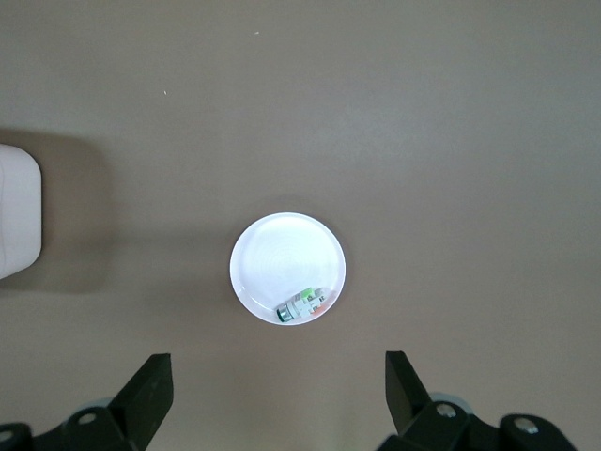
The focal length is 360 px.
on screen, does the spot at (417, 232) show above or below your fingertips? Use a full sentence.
In the photo, the spot at (417, 232) is above the fingertips.
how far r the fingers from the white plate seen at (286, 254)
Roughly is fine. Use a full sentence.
The straight-line distance between the gripper tips and the white plate seen at (286, 254) is 17 in.
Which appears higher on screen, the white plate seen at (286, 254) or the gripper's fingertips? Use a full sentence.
In the picture, the white plate seen at (286, 254) appears higher than the gripper's fingertips.
